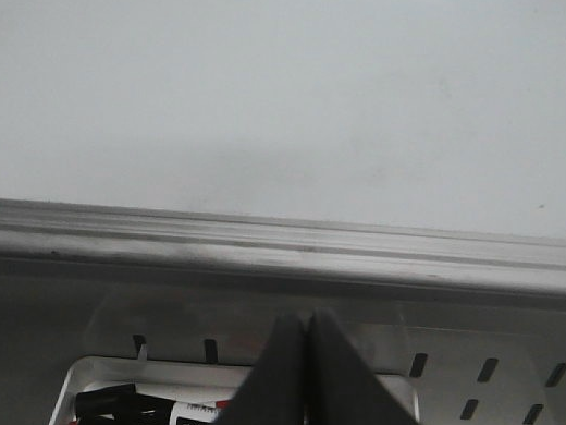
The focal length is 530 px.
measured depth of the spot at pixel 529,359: 11.3 inches
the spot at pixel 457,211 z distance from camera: 7.5 inches
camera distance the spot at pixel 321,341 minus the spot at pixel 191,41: -4.1 inches
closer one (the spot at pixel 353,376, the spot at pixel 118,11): the spot at pixel 353,376
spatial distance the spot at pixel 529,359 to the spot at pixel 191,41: 9.4 inches
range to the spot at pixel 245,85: 7.9 inches
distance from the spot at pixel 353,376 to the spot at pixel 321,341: 0.5 inches
